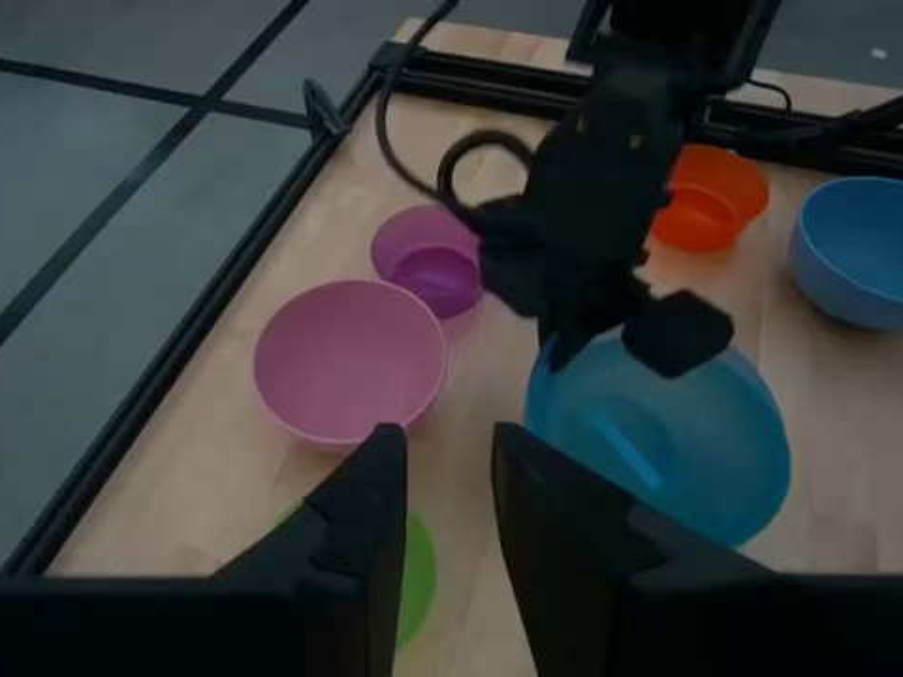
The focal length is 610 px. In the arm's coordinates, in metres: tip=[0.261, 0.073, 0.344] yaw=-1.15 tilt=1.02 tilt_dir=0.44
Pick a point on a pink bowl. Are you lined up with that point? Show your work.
Pink bowl: pixel (350, 345)
Going straight down, the gripper lands: below the picture
Error right in the picture ≈ -0.063 m
Error up in the picture ≈ 0.273 m
Picture right, in the arm's axes = (cos(yaw), sin(yaw)) = (cos(-1.15), sin(-1.15)) = (0.408, -0.913)
Picture up, in the arm's axes = (-sin(yaw), cos(yaw)) = (0.913, 0.408)
Move = error right × picture right + error up × picture up = -0.063 × (0.408, -0.913) + 0.273 × (0.913, 0.408) = (0.224, 0.169) m
Goal = tip + move = (0.261, 0.073) + (0.224, 0.169) = (0.485, 0.242) m
Length of the move = √(0.224² + 0.169²) = 0.281 m
Lined up (within 0.02 m)? 0.281 ≥ 0.02, so no
